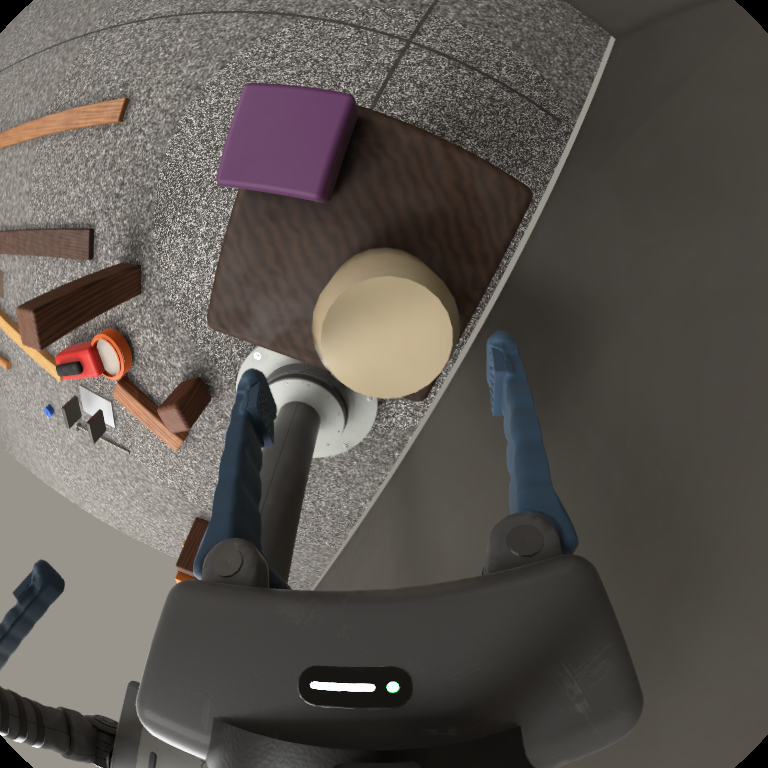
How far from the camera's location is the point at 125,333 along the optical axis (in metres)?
0.988

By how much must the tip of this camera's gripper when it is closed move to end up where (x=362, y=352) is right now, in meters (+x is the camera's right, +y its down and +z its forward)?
(-0.010, -0.015, 0.036)

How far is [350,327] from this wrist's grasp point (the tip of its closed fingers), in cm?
4.5

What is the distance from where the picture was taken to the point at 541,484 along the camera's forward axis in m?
0.079

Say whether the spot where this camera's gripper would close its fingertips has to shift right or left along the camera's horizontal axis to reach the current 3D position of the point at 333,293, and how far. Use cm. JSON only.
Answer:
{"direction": "left", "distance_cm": 2.9}

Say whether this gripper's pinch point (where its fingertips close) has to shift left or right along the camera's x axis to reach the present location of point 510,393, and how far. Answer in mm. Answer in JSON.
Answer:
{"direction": "right", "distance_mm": 56}

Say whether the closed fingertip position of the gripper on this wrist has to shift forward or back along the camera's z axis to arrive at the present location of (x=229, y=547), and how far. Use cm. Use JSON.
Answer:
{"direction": "back", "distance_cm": 10.5}

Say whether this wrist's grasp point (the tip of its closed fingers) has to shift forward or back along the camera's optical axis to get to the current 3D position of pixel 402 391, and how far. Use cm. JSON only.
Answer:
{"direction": "forward", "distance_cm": 5.3}

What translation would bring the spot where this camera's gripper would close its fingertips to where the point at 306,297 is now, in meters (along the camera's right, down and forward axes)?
(-0.068, -0.075, 0.104)

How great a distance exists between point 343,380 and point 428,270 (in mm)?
98

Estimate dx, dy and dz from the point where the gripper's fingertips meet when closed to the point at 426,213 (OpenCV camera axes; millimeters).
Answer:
(42, -143, 68)

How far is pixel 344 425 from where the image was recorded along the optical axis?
106.5 centimetres

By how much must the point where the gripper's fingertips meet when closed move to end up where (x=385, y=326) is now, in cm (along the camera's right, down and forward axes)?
(0.5, -3.1, 2.7)

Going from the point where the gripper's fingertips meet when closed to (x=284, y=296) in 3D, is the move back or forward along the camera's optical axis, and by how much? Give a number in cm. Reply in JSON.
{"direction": "forward", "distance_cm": 10.3}

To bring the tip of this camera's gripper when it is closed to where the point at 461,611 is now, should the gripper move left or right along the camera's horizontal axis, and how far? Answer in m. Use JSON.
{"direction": "right", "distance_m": 0.018}

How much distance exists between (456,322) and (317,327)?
0.097 m

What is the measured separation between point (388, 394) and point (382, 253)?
10.5 centimetres

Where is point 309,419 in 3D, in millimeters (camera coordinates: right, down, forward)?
(-233, 111, 958)

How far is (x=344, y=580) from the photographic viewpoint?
1.461 m

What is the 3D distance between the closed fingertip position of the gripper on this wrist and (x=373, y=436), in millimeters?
1107
